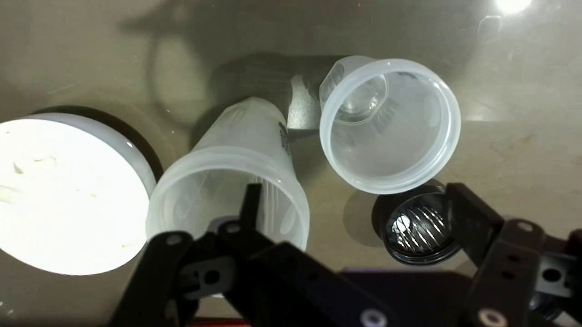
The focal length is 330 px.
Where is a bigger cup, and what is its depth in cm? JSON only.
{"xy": [391, 121], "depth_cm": 30.6}
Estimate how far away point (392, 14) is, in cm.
31.0
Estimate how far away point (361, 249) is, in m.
0.420
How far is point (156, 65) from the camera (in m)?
0.321
